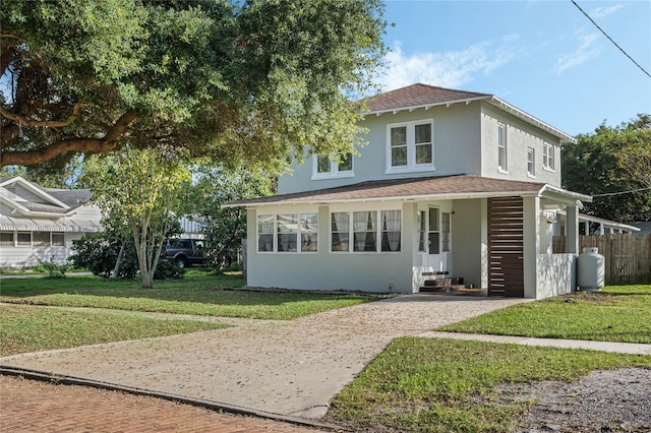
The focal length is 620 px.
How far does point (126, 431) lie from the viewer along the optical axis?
5930mm

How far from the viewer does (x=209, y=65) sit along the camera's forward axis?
1190cm

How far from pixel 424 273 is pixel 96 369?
1255 cm

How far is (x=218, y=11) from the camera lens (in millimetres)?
13305

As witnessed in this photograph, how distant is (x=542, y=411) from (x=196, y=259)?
1251 inches

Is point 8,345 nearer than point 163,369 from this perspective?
No

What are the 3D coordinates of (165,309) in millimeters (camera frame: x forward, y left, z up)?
(15266, 3944, -2291)

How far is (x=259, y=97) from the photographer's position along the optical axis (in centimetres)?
1240

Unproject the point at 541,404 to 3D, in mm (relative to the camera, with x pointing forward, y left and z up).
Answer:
(6402, -2232, -1938)

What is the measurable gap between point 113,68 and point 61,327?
209 inches

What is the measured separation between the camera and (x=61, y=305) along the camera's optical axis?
1669cm

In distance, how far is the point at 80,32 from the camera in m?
10.2

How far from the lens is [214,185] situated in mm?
33125

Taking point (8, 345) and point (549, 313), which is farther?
point (549, 313)

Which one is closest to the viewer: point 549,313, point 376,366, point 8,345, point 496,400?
point 496,400

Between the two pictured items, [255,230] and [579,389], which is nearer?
[579,389]

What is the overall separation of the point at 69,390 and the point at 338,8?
905 cm

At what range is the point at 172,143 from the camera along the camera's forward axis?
1555 centimetres

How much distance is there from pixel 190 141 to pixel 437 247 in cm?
924

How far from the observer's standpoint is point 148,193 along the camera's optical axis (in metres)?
21.3

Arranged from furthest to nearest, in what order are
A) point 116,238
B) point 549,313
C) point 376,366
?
point 116,238 > point 549,313 > point 376,366

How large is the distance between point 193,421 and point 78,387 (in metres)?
2.36

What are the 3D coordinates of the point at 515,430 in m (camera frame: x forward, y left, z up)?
(5.64, -1.72, -1.95)
